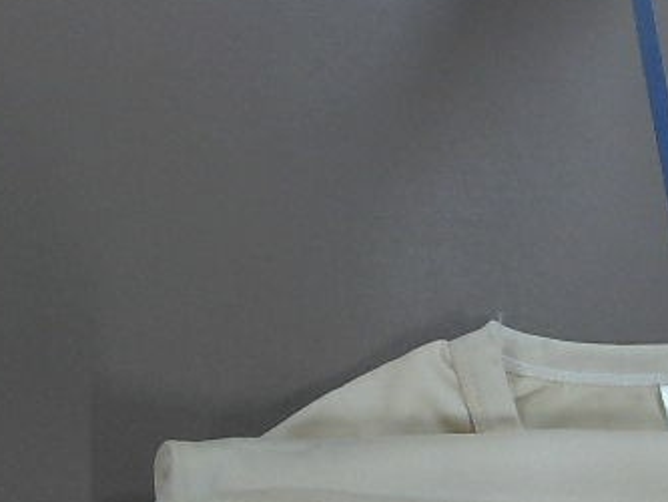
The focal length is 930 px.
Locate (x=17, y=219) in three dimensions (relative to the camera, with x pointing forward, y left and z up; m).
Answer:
(0.307, 0.106, 0.010)

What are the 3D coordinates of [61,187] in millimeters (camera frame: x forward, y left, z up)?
(315, 93, 22)

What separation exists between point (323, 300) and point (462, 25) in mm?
136

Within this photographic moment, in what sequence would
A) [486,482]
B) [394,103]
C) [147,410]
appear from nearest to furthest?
[147,410], [486,482], [394,103]

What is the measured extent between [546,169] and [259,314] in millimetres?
132

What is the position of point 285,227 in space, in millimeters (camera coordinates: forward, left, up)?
(332, 17, 8)

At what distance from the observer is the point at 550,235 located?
36.1 cm

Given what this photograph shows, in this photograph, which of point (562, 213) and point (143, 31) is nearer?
point (143, 31)

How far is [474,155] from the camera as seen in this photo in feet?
1.195

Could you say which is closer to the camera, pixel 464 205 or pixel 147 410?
pixel 147 410

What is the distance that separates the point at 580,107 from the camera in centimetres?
38.6

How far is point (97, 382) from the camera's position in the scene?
0.972 feet

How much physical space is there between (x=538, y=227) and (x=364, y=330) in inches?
3.30

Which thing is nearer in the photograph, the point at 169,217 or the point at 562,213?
the point at 169,217

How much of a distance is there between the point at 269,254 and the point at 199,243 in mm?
25

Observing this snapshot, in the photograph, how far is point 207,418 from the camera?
0.302 m

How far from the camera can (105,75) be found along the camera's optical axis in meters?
0.334

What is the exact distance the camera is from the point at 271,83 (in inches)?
13.81

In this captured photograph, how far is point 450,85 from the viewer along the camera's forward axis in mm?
372

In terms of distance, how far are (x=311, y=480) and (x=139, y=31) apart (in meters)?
0.174

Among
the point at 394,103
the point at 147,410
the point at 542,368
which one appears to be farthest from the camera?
the point at 394,103

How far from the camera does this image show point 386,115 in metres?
0.359

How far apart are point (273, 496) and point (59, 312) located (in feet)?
0.299
